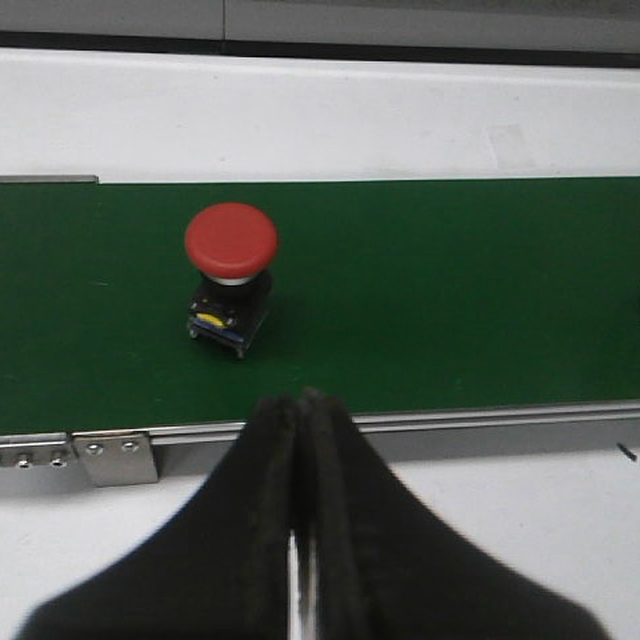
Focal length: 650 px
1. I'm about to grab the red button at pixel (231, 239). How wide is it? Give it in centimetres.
3.8cm
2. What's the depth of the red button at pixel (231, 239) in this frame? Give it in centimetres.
27.5cm
